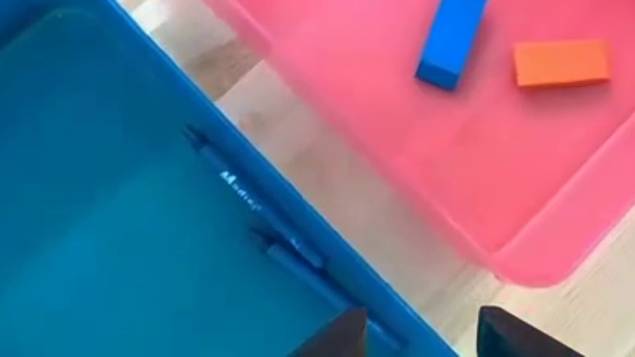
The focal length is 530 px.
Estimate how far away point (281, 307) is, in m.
0.237
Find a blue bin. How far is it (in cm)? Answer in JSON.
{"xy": [83, 304], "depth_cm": 22.9}
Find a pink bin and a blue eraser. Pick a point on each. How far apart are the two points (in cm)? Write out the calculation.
Pink bin: at (525, 165), depth ≈ 25.1 cm
Blue eraser: at (461, 10), depth ≈ 24.4 cm
Offset across the image ≈ 7.8 cm
Depth offset = 25.1 - 24.4 = 0.7 cm
Distance = sqrt(offset across the image^2 + depth offset^2) = sqrt(7.8^2 + 0.7^2) = 7.8 cm
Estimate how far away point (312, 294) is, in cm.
23.8
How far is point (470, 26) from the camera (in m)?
0.243
